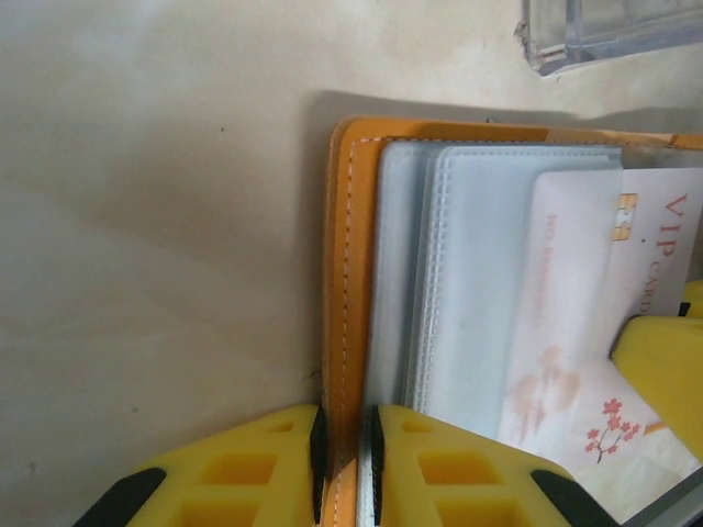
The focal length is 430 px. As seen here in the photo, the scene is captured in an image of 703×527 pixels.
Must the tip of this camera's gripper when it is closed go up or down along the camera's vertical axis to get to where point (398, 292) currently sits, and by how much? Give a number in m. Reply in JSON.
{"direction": "up", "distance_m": 0.029}

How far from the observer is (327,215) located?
7.6cm

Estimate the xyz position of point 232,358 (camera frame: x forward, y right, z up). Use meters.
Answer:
(0.080, -0.021, -0.017)

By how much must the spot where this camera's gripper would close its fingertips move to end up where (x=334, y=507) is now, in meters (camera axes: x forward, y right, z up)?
(0.000, -0.003, -0.018)

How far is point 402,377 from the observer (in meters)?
0.090

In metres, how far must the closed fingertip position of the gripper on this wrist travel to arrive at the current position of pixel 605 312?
0.072

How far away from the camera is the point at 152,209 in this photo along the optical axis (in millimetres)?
66

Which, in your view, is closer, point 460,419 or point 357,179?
point 357,179

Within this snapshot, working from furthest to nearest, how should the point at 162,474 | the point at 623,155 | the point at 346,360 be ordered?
the point at 623,155
the point at 346,360
the point at 162,474

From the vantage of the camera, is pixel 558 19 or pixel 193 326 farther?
pixel 558 19

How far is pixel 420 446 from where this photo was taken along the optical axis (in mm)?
71

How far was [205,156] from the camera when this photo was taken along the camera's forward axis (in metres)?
0.068

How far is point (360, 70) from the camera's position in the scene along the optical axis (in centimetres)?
7.7

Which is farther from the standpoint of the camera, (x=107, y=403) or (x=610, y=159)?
(x=610, y=159)

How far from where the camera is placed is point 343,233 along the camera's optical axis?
7.6 cm

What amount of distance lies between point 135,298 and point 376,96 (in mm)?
55

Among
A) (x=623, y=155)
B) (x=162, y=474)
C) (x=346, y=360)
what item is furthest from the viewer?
(x=623, y=155)

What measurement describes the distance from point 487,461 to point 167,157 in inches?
2.68

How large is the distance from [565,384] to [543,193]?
55 mm

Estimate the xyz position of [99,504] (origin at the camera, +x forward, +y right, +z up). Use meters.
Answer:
(0.055, -0.032, -0.031)

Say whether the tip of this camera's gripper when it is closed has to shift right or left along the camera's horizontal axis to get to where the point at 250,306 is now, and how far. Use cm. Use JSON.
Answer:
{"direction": "left", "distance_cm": 1.8}

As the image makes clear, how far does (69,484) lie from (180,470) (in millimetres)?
23

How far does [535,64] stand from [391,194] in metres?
0.052

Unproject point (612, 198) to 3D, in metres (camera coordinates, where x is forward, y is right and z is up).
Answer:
(0.098, 0.062, 0.016)

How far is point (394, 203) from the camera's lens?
0.253 ft

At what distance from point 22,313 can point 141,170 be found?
2.6 cm

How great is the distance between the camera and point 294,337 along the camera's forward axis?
8.5cm
